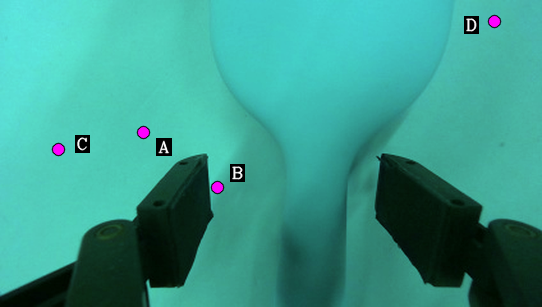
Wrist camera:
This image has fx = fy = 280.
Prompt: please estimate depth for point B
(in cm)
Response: Approx. 12.7 centimetres

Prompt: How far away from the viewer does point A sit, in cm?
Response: Approx. 12.8 centimetres

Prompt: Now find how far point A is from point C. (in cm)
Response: Approx. 4.5 centimetres

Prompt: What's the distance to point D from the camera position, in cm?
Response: Approx. 11.2 centimetres

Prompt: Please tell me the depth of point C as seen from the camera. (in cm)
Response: Approx. 13.3 centimetres

